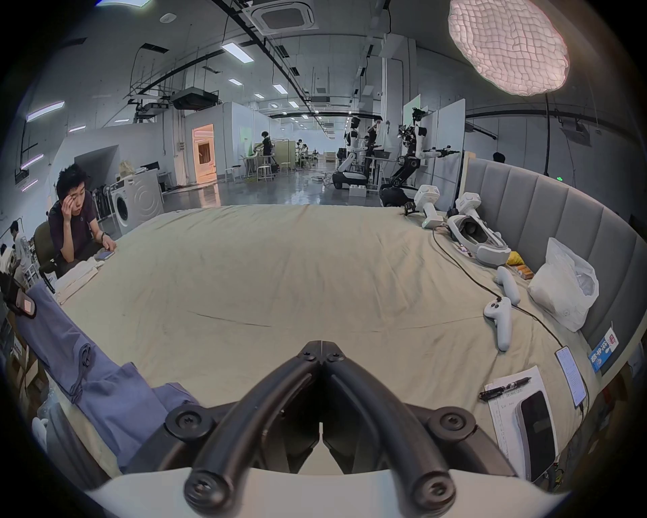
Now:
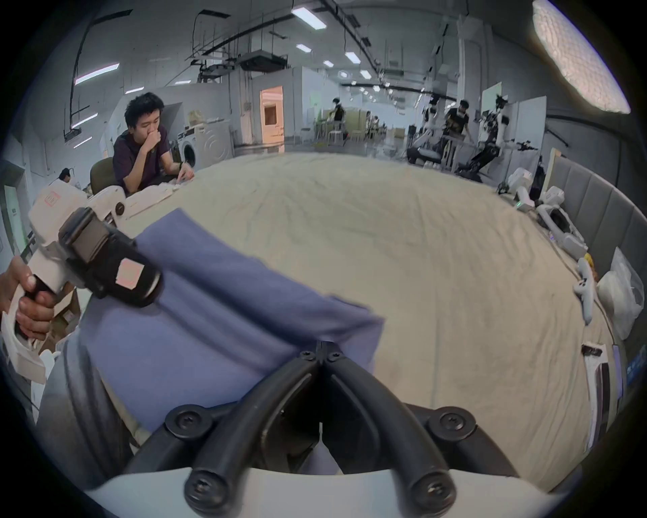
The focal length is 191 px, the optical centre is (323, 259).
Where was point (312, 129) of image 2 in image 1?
[243, 165]
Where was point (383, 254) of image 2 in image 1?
[221, 341]
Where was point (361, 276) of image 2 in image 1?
[198, 365]
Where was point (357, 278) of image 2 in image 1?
[195, 367]
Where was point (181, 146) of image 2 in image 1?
[114, 199]
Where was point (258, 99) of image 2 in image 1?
[191, 138]
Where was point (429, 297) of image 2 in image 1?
[245, 382]
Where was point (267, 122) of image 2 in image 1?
[201, 161]
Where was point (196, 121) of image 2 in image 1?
[126, 172]
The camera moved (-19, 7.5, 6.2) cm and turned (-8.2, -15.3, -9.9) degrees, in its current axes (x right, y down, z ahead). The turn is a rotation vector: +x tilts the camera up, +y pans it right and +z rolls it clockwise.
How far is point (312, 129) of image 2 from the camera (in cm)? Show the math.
Match in image 1: (243, 165)
Lens distortion: too large to triangulate
Estimated depth ≈ 563.6 cm
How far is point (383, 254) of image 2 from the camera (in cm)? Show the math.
Match in image 1: (221, 341)
Lens distortion: too large to triangulate
Estimated depth ≈ 25.7 cm
